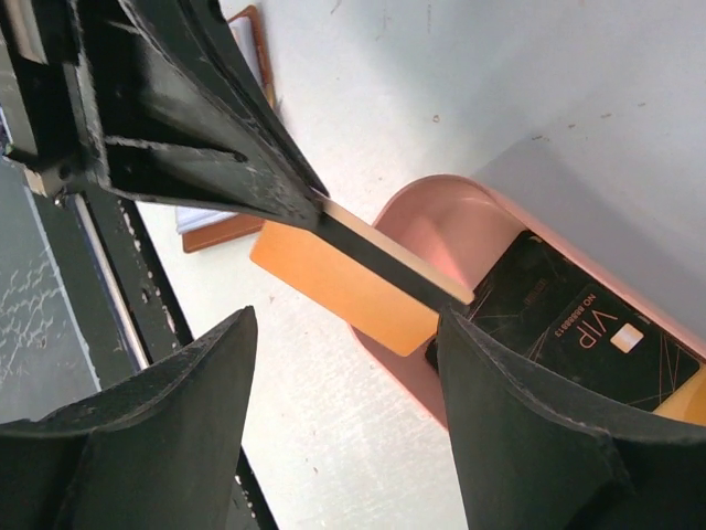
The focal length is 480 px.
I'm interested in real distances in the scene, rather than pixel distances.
point (157, 395) distance from point (232, 332): 4 centimetres.
closer: the black plastic card seen at (585, 330) or point (15, 176): The black plastic card seen at (585, 330).
measured depth of the thin tan-yellow plastic card seen at (352, 283): 20 centimetres.
point (0, 144) camera depth: 53 centimetres.
distance camera to point (295, 116): 32 centimetres.
further back: point (232, 332) or point (157, 395): Point (232, 332).
spatial distance the thin tan-yellow plastic card seen at (352, 283) to the black plastic card seen at (585, 330): 11 centimetres.
